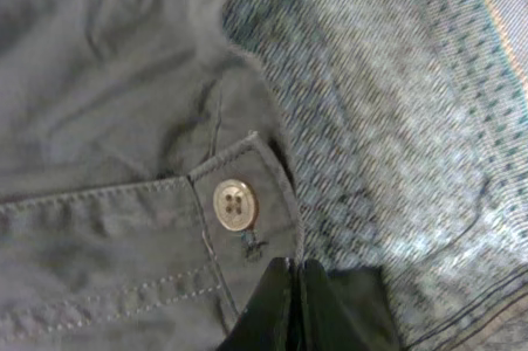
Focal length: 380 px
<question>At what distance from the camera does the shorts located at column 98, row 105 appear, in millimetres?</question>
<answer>140 mm</answer>
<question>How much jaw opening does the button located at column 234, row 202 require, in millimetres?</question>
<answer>15 mm</answer>
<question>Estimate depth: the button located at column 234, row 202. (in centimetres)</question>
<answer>13 cm</answer>
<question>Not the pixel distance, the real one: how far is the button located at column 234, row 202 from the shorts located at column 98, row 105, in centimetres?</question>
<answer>6 cm</answer>
